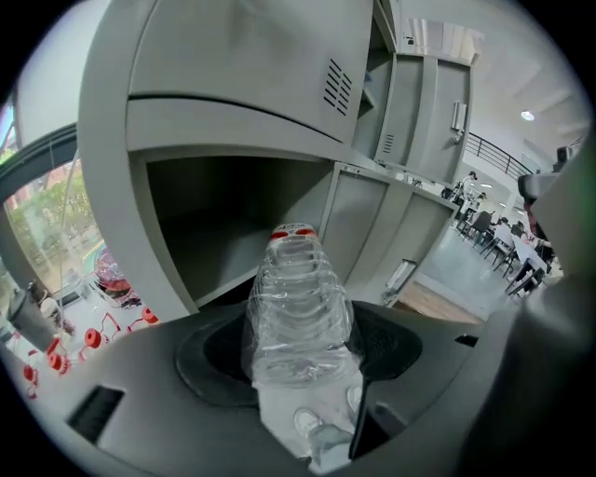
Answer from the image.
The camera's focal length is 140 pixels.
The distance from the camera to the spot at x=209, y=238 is 0.322 m.
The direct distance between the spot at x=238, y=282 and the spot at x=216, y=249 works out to 0.109 m.
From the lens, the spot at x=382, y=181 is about 0.206 m away.
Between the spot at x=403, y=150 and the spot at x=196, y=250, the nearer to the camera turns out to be the spot at x=196, y=250.
